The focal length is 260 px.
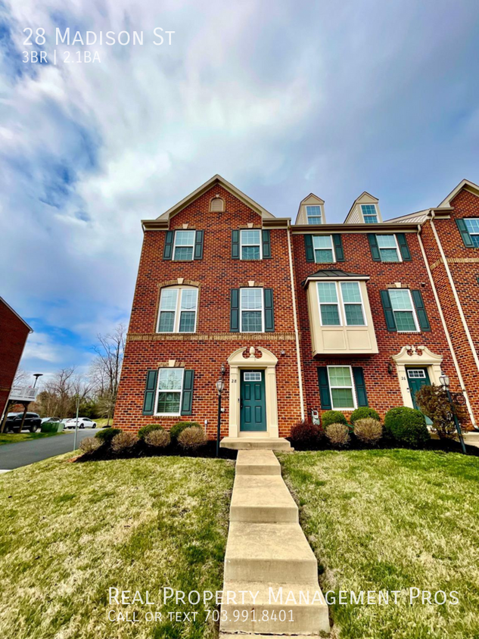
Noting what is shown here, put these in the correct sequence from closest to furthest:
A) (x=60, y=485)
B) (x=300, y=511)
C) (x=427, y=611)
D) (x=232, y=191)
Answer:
(x=427, y=611), (x=300, y=511), (x=60, y=485), (x=232, y=191)

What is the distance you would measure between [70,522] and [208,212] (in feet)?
39.2

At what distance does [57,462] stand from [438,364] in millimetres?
13961

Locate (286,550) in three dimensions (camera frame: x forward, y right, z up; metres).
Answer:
(3.32, 0.59, -2.92)

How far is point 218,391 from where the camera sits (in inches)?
363

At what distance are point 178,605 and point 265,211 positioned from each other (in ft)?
42.2

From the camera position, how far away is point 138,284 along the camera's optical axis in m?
11.3

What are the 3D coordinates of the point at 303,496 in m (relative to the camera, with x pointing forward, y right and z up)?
(4.94, 1.21, -3.33)

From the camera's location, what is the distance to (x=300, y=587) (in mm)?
2986

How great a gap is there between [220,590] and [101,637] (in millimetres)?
1220

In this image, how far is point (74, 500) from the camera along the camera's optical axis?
5.10 m

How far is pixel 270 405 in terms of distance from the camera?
959cm

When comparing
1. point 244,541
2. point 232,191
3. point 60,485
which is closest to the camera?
point 244,541

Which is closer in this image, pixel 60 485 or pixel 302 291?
pixel 60 485

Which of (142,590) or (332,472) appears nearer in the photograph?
(142,590)

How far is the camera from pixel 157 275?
37.8 feet

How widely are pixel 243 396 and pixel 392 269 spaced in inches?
350

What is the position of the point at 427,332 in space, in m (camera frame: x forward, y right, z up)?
(11.05, 7.95, -0.56)

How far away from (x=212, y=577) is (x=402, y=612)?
6.70ft

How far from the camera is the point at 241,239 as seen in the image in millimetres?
12062

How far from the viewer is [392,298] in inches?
456

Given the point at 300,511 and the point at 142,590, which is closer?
the point at 142,590

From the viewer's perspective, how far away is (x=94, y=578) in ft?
10.4
